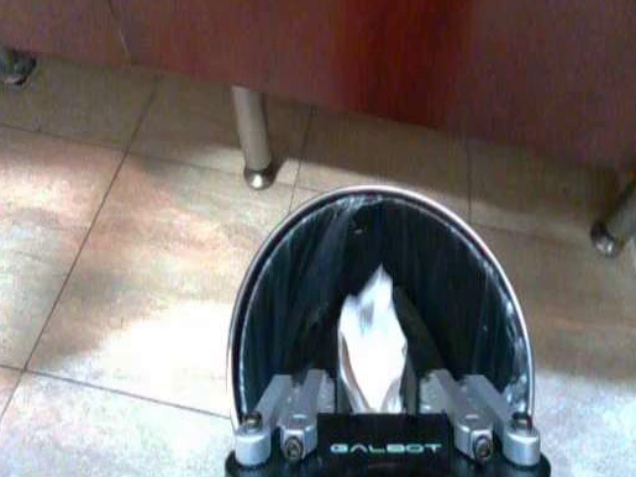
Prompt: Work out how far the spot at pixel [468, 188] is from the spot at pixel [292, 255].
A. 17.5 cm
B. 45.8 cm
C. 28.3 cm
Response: B. 45.8 cm

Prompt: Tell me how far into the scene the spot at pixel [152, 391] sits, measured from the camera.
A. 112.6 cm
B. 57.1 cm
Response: B. 57.1 cm

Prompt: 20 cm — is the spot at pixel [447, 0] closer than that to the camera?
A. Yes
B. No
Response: B. No

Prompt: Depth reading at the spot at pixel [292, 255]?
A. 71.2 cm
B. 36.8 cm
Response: B. 36.8 cm

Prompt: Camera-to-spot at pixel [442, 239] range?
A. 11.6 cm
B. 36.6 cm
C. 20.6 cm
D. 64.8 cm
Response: B. 36.6 cm

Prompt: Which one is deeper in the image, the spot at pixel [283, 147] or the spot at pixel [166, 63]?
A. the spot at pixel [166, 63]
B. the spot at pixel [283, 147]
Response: B. the spot at pixel [283, 147]

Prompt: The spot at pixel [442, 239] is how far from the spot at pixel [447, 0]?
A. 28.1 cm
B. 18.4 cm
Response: B. 18.4 cm

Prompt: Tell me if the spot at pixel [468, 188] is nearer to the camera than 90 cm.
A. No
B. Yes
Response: B. Yes

